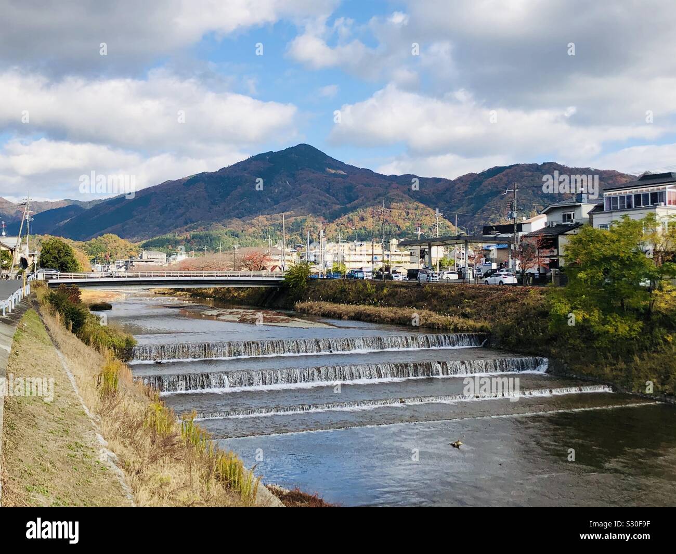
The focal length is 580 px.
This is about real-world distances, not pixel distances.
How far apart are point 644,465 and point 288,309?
5907 centimetres

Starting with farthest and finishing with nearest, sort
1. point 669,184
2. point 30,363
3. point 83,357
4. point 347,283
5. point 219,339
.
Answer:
point 347,283 → point 669,184 → point 219,339 → point 83,357 → point 30,363

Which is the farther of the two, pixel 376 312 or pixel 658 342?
pixel 376 312

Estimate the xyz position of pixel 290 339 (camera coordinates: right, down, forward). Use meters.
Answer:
(-3.05, 4.05, 37.78)

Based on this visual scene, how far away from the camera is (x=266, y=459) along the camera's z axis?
17.9 metres

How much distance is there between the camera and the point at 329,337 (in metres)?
39.7

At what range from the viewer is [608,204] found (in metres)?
56.5

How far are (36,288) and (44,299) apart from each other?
9506 millimetres

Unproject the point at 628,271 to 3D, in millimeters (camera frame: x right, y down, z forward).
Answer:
(15322, -302, 30719)

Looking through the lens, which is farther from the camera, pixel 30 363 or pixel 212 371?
pixel 212 371

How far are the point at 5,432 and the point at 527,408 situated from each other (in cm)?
2076

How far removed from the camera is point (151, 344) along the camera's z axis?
37469 mm

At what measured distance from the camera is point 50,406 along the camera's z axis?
12.1 m

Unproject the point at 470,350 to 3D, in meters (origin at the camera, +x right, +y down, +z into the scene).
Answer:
(8.69, 4.85, 38.22)

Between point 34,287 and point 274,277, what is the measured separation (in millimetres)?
36327

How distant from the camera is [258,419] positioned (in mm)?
22250

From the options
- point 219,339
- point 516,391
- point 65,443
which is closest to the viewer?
point 65,443

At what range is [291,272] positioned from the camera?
76.8m

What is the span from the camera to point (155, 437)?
13656 mm

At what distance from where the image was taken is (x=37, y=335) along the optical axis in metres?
20.4

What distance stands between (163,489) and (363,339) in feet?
93.1

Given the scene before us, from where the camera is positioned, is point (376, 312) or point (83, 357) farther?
point (376, 312)

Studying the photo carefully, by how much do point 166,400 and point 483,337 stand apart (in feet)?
80.2
